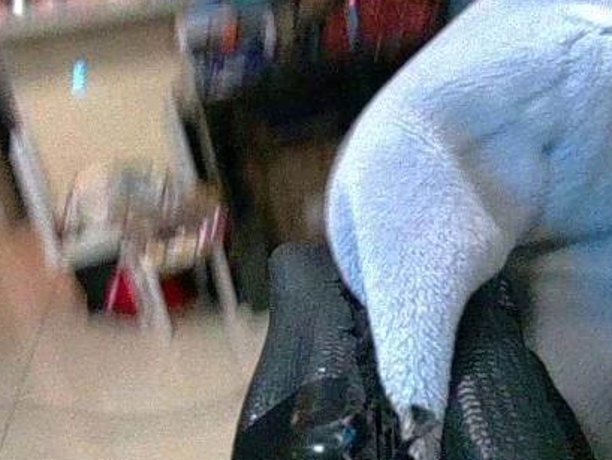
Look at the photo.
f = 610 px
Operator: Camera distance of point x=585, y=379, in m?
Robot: 0.081 metres.
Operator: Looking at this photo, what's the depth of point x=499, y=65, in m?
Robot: 0.068 metres.
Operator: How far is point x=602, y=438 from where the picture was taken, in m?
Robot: 0.081 metres.
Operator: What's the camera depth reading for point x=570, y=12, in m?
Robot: 0.072 metres.
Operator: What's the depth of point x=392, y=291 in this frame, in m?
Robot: 0.062 metres.
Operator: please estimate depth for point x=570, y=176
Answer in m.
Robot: 0.073 metres.
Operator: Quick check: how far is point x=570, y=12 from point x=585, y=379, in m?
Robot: 0.048 metres.
